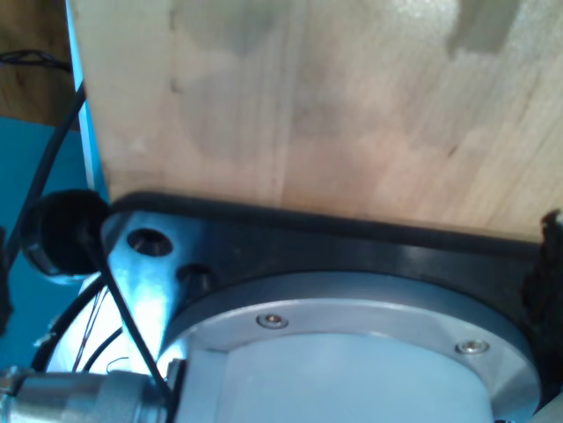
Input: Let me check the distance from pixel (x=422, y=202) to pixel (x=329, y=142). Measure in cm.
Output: About 2.9 cm
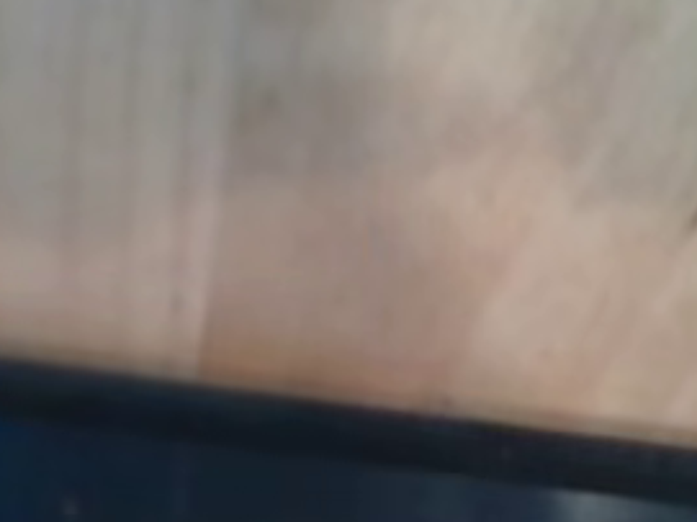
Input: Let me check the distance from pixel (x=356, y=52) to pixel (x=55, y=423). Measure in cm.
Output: About 4.2 cm
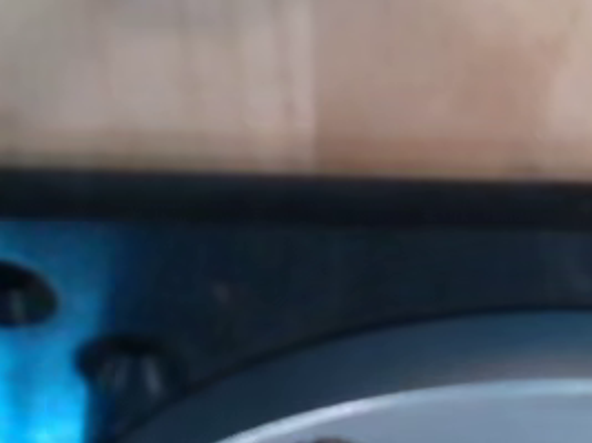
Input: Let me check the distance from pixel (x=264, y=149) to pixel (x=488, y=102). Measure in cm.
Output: About 2.2 cm
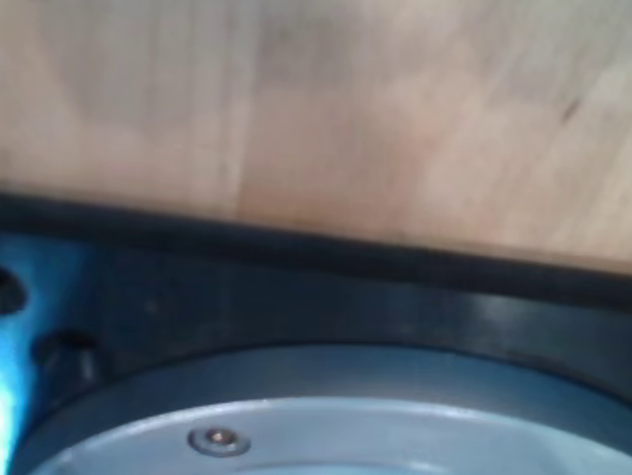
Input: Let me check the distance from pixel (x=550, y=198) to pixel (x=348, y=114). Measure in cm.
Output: About 2.8 cm
